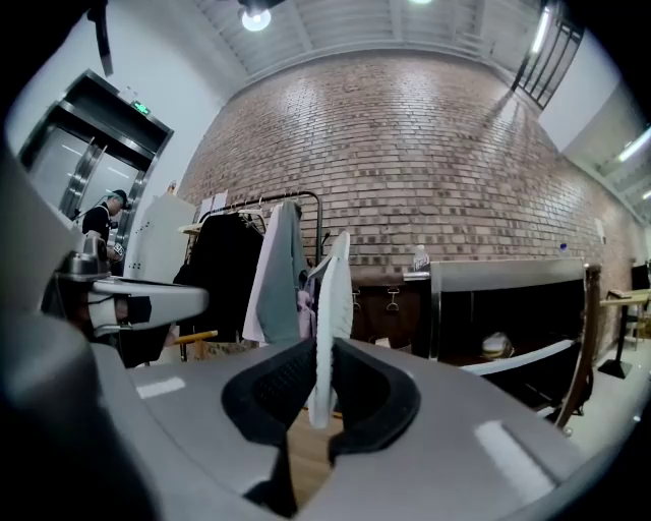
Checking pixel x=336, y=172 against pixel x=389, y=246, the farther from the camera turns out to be pixel x=336, y=172.
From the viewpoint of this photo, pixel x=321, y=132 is 112 cm away.
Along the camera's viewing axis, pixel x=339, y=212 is 94 cm out.
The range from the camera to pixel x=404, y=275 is 37 cm.
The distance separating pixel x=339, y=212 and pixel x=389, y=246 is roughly 37 cm.
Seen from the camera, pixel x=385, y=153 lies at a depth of 94 cm.
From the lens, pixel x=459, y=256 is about 72 cm away.
